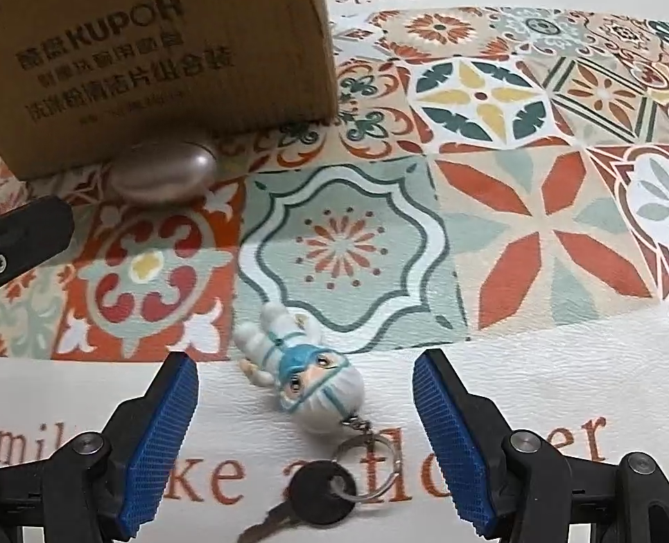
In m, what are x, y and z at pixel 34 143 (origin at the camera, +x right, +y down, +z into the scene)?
(-0.189, -0.080, 0.212)

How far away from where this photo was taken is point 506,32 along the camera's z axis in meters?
0.271

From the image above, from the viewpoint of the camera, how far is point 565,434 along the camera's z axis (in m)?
0.126

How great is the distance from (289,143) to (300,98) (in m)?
0.025

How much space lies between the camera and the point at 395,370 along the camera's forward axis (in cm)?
14.8

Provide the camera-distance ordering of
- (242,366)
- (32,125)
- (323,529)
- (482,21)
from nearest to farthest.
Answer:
1. (323,529)
2. (242,366)
3. (32,125)
4. (482,21)

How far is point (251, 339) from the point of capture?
0.473 feet

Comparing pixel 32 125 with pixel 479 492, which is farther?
pixel 32 125

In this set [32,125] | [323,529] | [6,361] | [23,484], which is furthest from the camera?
[32,125]

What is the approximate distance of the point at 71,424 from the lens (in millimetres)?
147

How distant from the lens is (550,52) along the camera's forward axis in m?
0.252

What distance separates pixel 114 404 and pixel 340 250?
114 millimetres

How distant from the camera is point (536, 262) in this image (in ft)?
0.537

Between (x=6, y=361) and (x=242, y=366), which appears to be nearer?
(x=242, y=366)

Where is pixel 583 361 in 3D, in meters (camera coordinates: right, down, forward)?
(0.093, 0.035, 0.138)

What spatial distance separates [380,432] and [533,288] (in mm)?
82

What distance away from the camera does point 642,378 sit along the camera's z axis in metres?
0.130

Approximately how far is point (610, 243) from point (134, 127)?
0.254 metres

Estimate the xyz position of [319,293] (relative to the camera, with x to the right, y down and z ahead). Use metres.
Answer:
(-0.006, 0.009, 0.169)

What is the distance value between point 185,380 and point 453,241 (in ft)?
0.396

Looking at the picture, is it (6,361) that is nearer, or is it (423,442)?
(423,442)

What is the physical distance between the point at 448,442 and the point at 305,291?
97 mm

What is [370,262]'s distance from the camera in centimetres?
17.4
